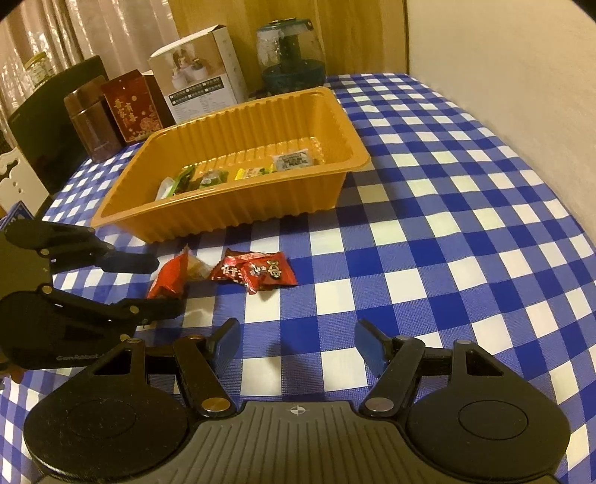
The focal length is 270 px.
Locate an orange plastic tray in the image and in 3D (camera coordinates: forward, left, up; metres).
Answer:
[238,212], at (0.251, 0.055, 0.041)

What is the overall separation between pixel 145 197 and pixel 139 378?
304 mm

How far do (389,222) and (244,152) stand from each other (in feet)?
0.76

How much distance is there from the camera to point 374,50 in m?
0.49

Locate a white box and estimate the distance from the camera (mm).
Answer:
(201, 78), 404 mm

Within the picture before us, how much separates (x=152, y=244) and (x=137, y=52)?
4.675 feet

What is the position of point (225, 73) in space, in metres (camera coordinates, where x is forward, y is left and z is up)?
(0.402, 0.129, 0.326)

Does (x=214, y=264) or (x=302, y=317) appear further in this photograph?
(x=214, y=264)

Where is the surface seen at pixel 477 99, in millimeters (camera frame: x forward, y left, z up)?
(330, -294, 259)

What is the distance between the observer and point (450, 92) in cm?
40.1

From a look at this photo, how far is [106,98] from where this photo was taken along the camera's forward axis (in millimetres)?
411

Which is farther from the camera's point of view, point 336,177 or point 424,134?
point 424,134

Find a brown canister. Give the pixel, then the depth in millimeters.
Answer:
(91,123), 431 millimeters

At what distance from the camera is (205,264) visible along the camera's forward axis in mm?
240

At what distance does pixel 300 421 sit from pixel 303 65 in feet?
1.75

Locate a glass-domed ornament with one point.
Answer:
(291,56)

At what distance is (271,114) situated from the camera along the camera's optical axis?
34.4 cm

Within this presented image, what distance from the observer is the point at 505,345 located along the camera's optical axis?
0.15 m

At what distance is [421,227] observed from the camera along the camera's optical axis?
0.23 metres

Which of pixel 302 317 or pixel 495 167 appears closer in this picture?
pixel 302 317

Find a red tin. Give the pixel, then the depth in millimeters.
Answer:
[132,104], 441 millimeters

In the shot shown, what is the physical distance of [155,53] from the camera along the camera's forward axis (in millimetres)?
362

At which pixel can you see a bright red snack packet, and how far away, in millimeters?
(168,279), 193 millimeters
